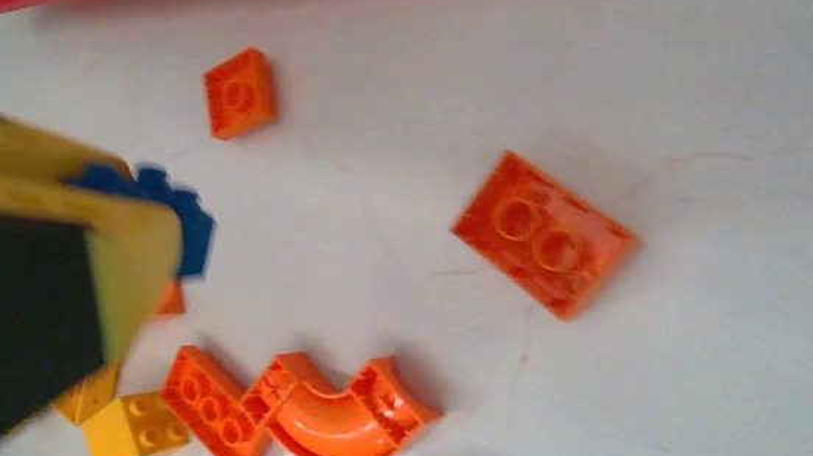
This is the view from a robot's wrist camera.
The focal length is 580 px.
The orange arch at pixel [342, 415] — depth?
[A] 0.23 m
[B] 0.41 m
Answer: A
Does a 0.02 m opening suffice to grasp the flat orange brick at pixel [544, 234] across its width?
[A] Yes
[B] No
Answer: B
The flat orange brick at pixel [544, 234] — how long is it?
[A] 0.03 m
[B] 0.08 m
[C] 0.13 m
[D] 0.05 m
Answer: D
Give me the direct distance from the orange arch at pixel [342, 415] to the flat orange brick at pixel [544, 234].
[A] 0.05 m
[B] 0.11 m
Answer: B
